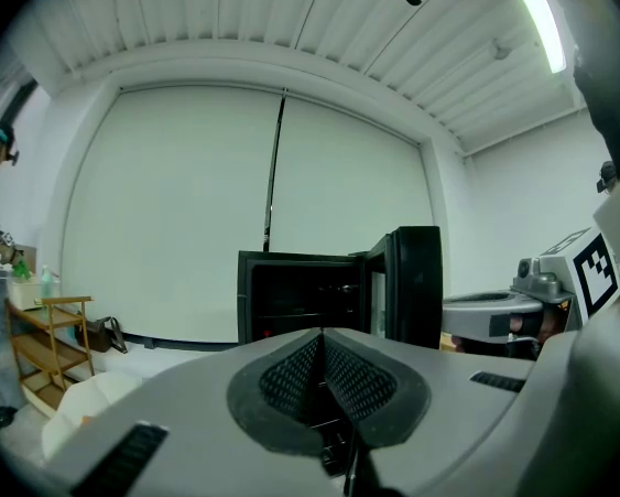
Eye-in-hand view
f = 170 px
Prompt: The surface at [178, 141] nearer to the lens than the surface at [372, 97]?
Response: Yes

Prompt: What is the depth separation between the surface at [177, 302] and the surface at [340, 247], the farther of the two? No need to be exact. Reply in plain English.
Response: I'd say 0.4 m.

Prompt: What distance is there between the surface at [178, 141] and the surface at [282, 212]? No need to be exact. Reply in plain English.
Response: It's about 1.0 m.

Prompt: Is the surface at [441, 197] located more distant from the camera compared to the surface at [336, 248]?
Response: Yes

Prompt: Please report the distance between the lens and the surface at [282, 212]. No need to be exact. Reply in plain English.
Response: 1.2 m.

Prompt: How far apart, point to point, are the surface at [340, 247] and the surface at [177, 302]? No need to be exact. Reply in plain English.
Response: Around 1.2 m.

